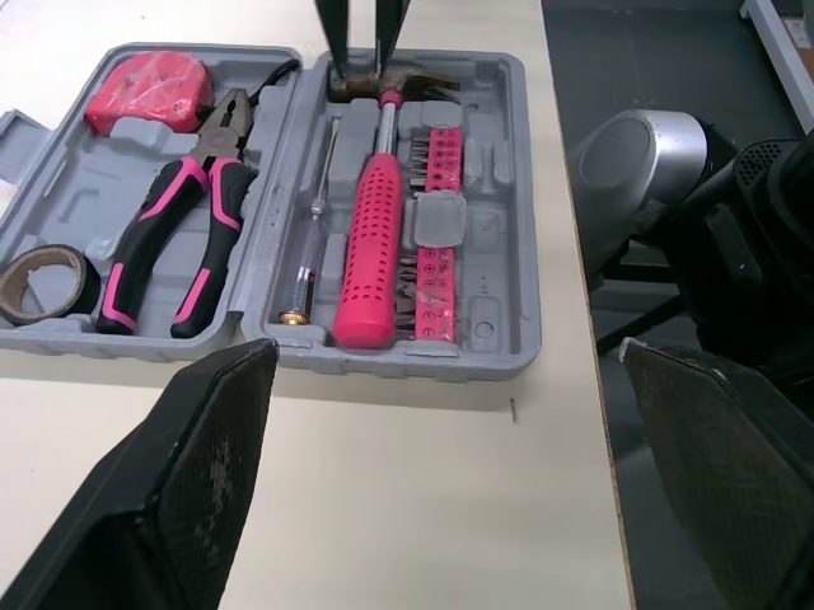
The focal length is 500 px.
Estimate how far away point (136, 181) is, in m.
0.25
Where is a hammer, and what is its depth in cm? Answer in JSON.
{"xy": [369, 243], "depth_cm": 22.1}
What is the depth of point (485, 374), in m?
0.19
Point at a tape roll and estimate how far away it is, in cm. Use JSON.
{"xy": [38, 284], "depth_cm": 22.1}
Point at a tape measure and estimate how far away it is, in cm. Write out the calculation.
Pixel: (154, 79)
Endpoints: (93, 95), (211, 90)
Span in the image = √((211 - 93)² + (95 - 90)²) = 118 px
Physical span ≈ 6.2 cm
Distance from the camera = focal length × physical span / span in the image = 500 × 6.2 / 118 = 26.3 cm
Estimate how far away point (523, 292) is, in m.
0.20
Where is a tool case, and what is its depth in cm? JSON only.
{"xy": [504, 253], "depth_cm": 23.4}
